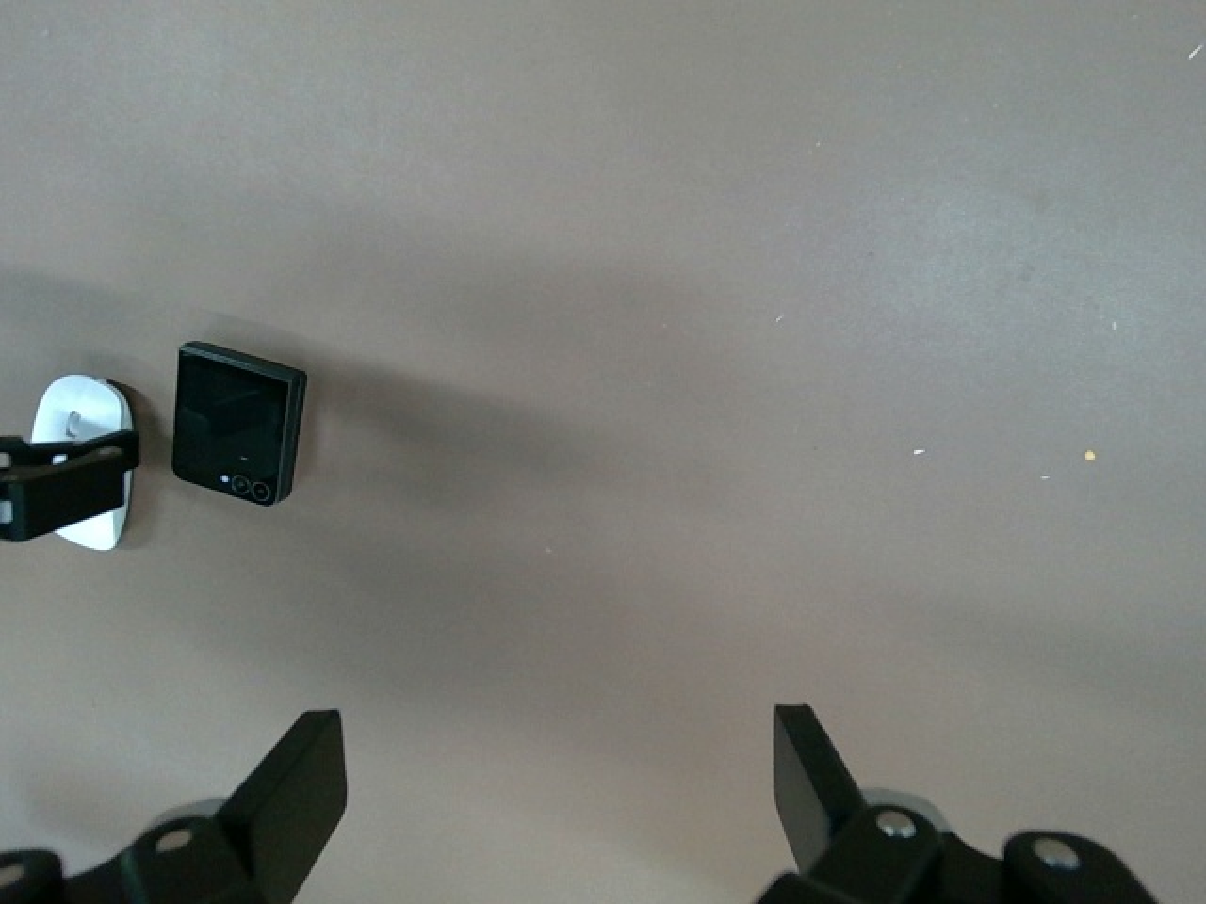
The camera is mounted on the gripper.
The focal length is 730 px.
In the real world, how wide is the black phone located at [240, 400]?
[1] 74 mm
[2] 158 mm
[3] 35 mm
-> 1
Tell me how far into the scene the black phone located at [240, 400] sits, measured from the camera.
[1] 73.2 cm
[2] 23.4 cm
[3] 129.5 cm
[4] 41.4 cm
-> 4
